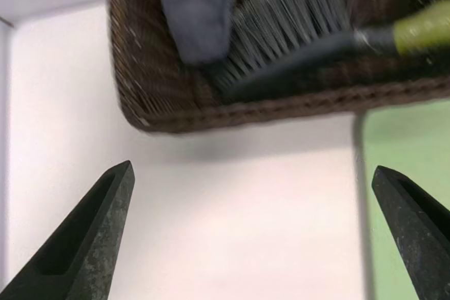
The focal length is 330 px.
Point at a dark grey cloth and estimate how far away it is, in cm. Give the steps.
Pixel: (198, 16)
Edge pixels: (170, 31), (230, 31)
Apparent span = 230 - 170 = 60 px
Actual span ≈ 5.5 cm
Distance from the camera = focal length * actual span / apparent span = 330 * 5.5 / 60 = 30.2 cm
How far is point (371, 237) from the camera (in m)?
0.311
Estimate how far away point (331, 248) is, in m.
0.320
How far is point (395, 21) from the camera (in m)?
0.315
